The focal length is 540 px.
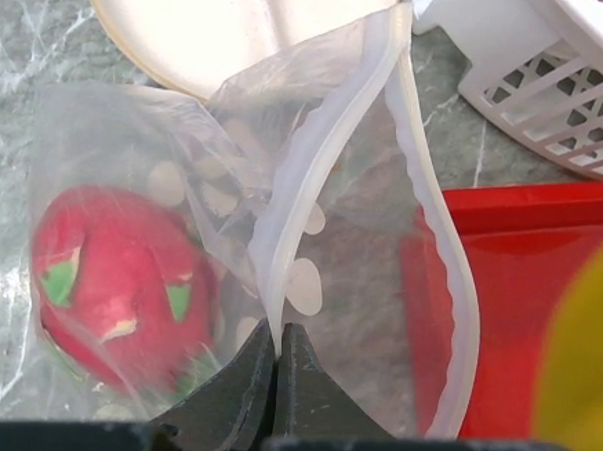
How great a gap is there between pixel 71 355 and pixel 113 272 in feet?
0.16

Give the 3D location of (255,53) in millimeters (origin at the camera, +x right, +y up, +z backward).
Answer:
(-30, 114, -370)

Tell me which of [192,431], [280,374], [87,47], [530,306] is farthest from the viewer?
[530,306]

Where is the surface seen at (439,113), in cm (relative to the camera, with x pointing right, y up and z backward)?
(10.7, 8.6, -42.5)

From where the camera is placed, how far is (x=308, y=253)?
0.38 metres

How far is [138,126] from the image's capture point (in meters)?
0.36

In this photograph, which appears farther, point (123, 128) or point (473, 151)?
point (473, 151)

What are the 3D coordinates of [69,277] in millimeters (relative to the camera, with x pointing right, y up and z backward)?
(-113, -26, -262)

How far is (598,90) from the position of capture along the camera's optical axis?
12.62 inches

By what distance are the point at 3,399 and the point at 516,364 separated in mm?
354

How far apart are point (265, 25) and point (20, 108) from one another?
169mm

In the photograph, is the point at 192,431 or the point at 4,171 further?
the point at 4,171

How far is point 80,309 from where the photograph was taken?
0.849 feet

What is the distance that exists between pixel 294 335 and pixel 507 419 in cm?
32.8

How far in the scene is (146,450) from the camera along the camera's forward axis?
3.6cm

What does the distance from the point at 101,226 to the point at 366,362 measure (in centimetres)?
20.3

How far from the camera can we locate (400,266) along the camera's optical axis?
396 millimetres

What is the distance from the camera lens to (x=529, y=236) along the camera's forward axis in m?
0.42

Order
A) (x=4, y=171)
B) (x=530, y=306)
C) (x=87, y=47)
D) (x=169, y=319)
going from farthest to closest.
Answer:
(x=530, y=306) → (x=87, y=47) → (x=4, y=171) → (x=169, y=319)

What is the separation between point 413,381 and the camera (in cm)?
38.2

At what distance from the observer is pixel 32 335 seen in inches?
13.08

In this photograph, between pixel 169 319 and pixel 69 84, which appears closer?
pixel 169 319

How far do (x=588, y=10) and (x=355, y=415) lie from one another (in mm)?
268
